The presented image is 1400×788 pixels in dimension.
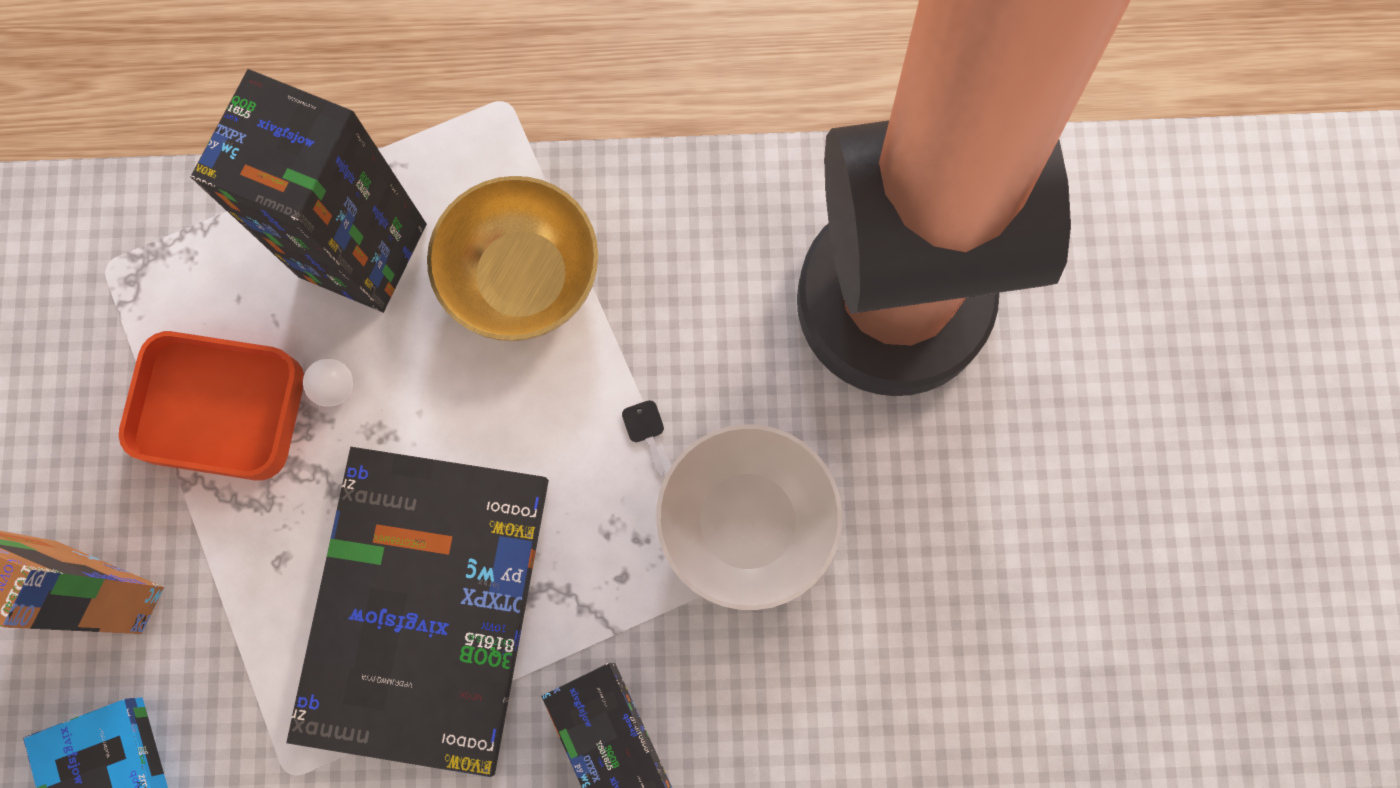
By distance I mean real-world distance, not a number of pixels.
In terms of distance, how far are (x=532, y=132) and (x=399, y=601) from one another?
1.18 metres

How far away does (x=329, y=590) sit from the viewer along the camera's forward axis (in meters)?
0.86

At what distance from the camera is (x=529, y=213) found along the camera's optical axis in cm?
91.8

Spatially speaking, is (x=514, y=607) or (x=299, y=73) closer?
(x=514, y=607)

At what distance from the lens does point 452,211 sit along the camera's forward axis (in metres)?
0.89

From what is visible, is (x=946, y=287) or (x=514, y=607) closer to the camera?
(x=946, y=287)

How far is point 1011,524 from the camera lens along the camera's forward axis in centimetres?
88.4

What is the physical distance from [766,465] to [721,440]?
39 millimetres

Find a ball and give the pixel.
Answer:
(328,382)

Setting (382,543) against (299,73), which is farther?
(299,73)

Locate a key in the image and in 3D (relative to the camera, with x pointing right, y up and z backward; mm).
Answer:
(645,427), at (-38, -24, -896)

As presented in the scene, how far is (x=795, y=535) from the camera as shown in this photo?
2.880 ft

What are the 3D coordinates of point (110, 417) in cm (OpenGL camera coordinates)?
(-42.0, -1.7, -90.5)

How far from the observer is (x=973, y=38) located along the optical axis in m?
0.50

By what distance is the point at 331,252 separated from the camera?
78.9 cm

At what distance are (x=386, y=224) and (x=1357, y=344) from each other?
687 mm

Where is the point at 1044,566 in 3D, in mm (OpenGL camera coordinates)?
(238, -119, -877)

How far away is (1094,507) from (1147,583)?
0.06 meters

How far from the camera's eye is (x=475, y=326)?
0.89 metres
